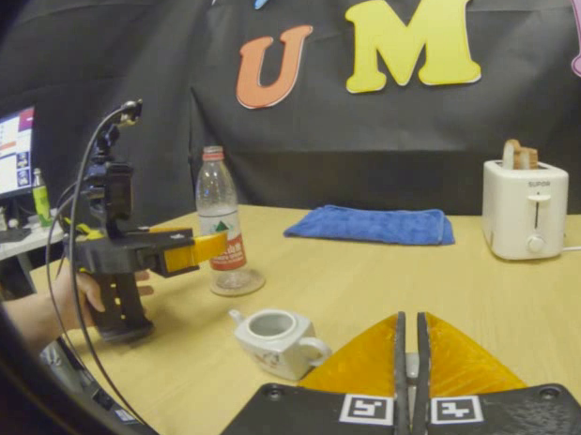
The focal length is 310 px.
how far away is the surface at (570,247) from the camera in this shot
Approximately 0.339 metres
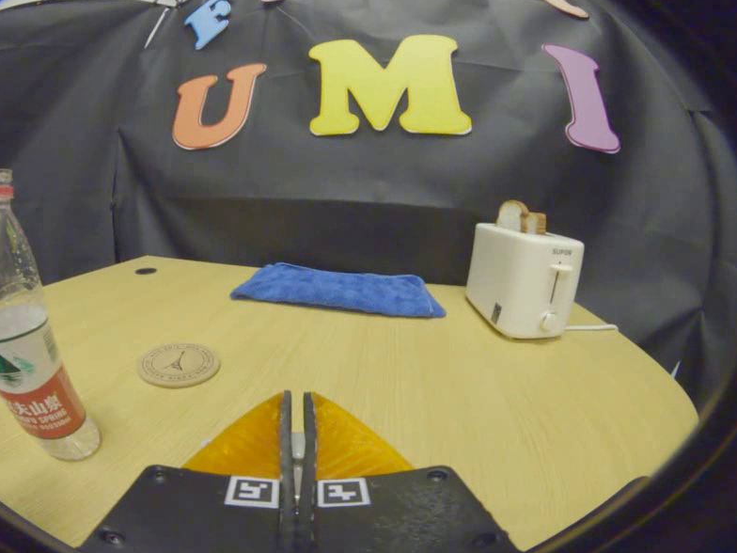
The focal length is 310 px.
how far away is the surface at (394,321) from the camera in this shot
Approximately 0.458 metres
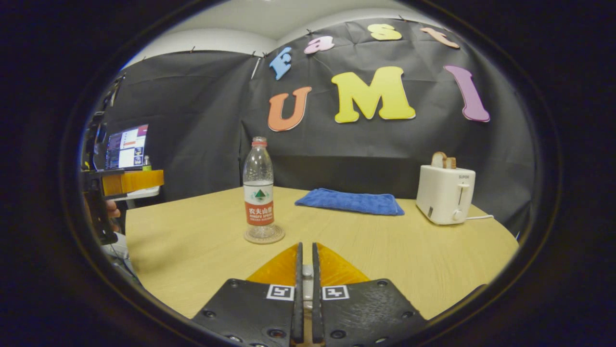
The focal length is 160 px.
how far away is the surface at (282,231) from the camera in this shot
Approximately 0.324 metres
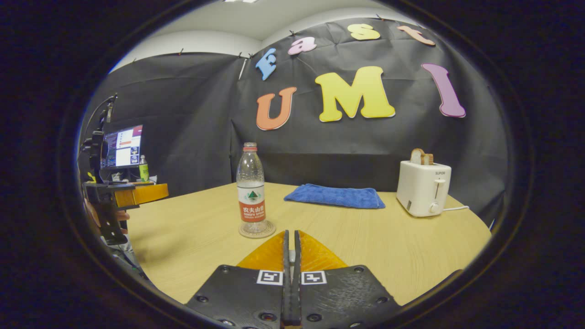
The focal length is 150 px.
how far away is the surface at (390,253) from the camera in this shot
Approximately 0.182 metres
